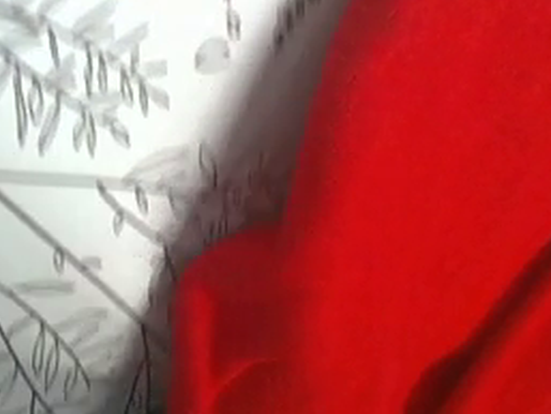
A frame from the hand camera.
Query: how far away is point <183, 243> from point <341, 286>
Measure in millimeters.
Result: 26
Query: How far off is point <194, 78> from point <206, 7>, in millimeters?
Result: 9
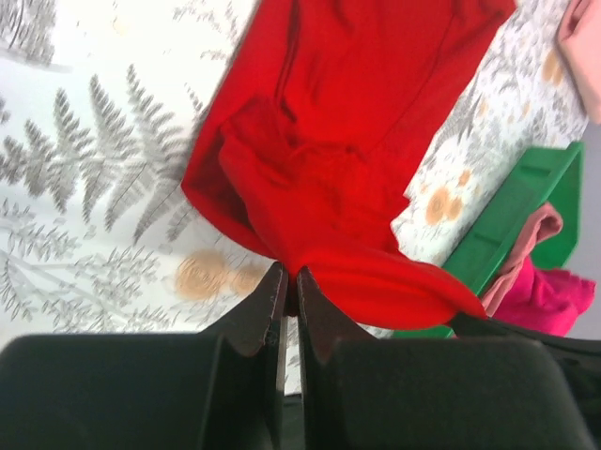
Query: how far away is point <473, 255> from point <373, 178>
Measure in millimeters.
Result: 223
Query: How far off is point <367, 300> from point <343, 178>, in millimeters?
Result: 131
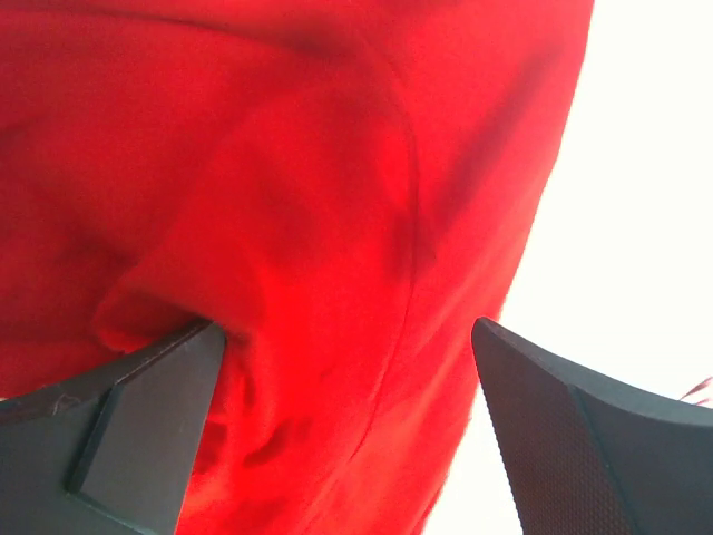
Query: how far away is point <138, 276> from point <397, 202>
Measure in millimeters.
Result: 80
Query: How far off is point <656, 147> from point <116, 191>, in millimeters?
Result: 229
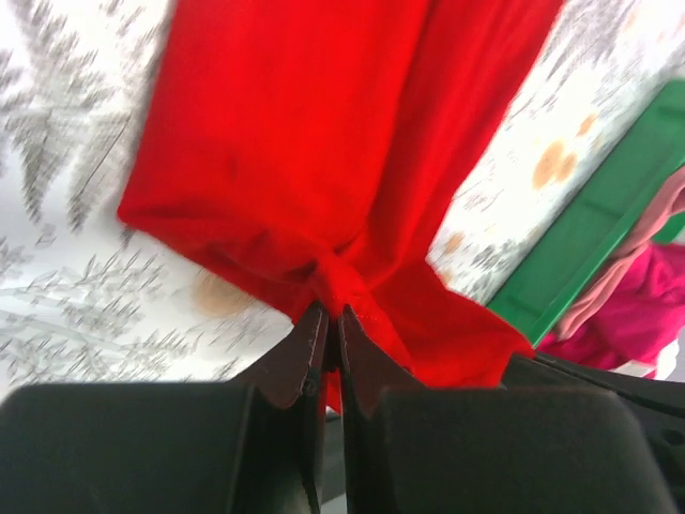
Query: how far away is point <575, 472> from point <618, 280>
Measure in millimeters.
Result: 420
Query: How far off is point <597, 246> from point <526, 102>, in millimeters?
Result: 174
